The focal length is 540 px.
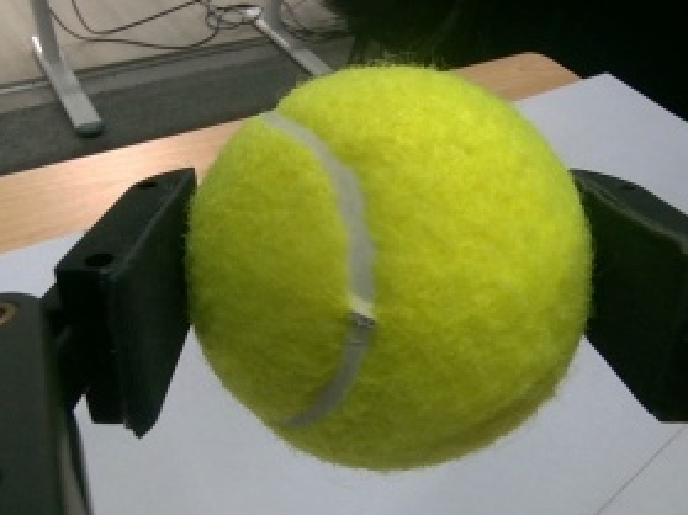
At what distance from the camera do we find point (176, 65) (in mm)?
1844

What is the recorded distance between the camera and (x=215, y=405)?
0.279 m

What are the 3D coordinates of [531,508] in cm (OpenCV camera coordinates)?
(9.3, 12.5, 26.5)

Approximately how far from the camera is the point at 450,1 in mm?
1700

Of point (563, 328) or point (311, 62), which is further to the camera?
point (311, 62)

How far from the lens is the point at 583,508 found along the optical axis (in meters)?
0.269

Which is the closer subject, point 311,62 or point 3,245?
point 3,245

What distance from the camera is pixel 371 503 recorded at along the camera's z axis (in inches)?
10.07

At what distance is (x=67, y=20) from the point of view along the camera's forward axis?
193.5 cm

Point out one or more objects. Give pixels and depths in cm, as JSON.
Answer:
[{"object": "fuzzy yellow-green tennis ball", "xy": [390, 262], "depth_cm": 7.3}]

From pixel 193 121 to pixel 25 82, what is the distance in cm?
54.2

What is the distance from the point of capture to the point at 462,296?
72 millimetres

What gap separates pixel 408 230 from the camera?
0.073m

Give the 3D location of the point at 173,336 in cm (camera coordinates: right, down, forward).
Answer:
(-2.9, 1.4, 9.3)

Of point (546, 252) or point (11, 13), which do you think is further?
point (11, 13)

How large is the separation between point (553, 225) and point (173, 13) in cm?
235.5

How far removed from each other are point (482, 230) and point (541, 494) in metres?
0.246

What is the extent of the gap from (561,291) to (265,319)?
4.4cm
